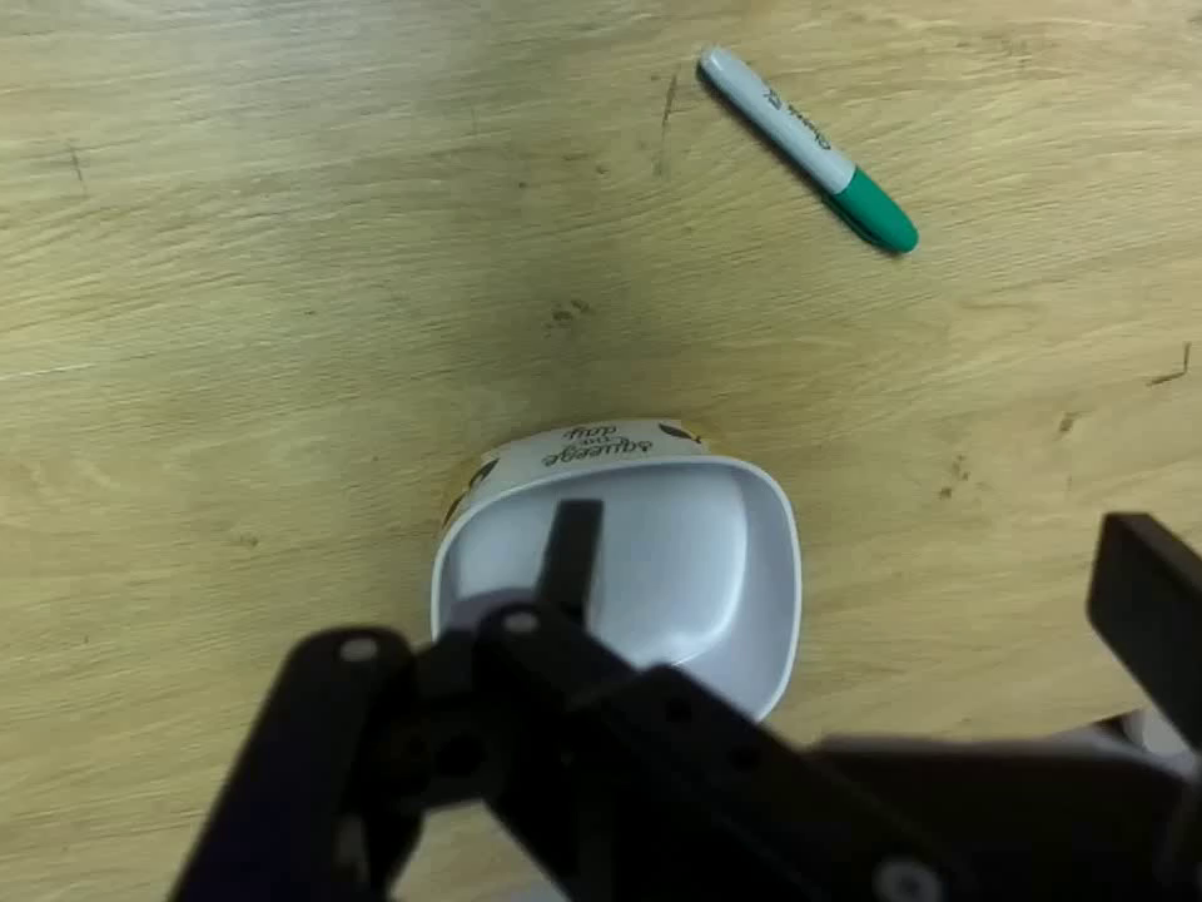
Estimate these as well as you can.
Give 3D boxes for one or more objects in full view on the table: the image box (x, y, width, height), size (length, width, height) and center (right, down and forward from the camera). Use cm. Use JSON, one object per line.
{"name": "green marker", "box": [699, 46, 220, 207], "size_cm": [13.8, 2.0, 2.0], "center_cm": [9.7, -13.3, 41.4]}

